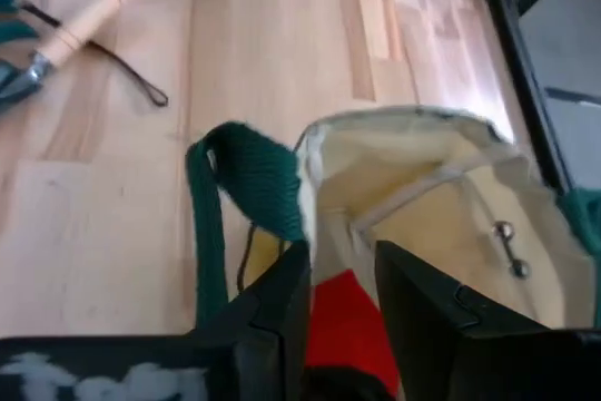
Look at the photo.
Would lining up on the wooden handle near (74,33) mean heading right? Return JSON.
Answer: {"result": false}
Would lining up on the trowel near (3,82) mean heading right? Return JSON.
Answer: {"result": false}
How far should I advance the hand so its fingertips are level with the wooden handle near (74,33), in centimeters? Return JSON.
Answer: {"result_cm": 18.3}
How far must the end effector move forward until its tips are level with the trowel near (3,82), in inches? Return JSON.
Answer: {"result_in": 5.7}
